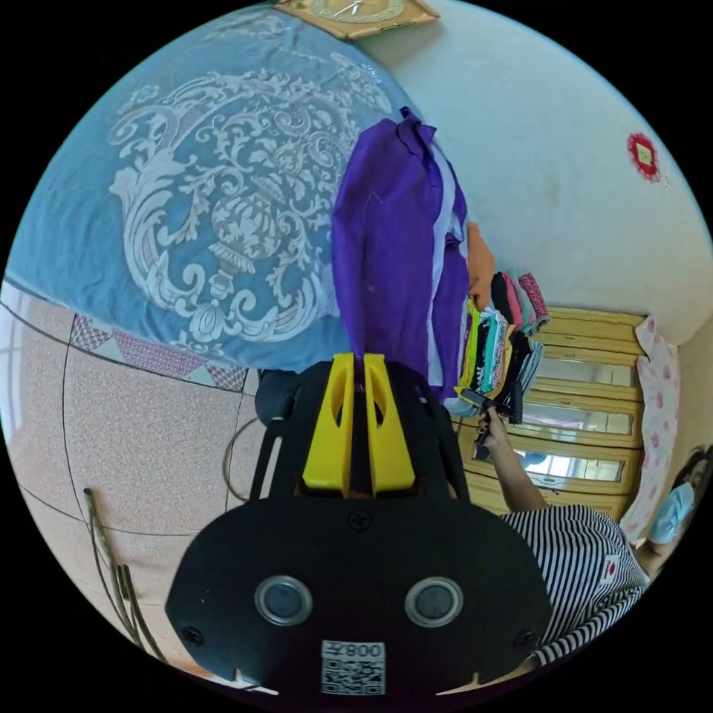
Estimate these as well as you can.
I wonder if the surface at [318, 463] is further away from the camera than the surface at [211, 396].
no
Guess how far the surface at [526, 413] is from the lens. (Unit: inches) Leave out the unit.
57
Could you figure out which of the surface at [219, 272] and the surface at [538, 303] is farther away?
surface at [538, 303]
Is the surface at [184, 311] set back farther from the camera than the surface at [218, 421]?
no
How far is the surface at [211, 396] away from the surface at [526, 413] (inches)? Leave out the unit.
86
